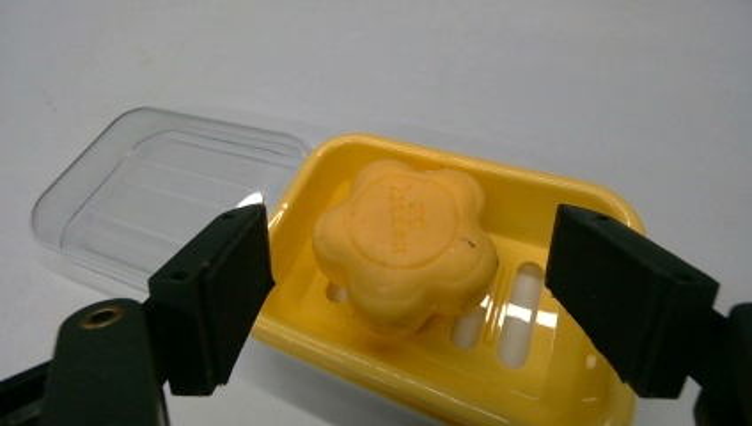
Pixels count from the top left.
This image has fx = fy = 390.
Input: Ranking the yellow soap dish and the flower-shaped orange soap by distance from the camera, which comes out farther?
Output: the yellow soap dish
Input: Would a ruler show the flower-shaped orange soap as wider than 1 inch?
Output: yes
